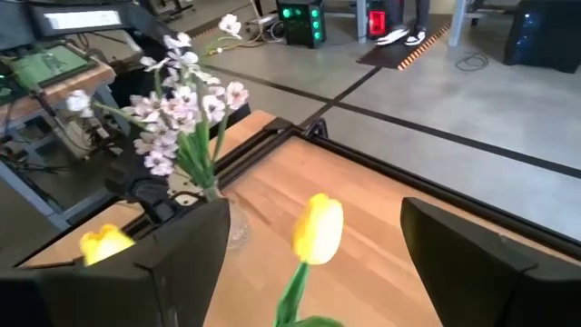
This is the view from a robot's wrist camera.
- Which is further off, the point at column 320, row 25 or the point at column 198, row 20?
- the point at column 198, row 20
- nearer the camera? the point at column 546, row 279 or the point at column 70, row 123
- the point at column 546, row 279
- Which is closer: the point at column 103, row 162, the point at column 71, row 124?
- the point at column 103, row 162
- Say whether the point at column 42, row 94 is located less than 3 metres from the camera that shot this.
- yes
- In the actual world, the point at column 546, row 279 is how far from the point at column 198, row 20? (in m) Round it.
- about 5.6 metres
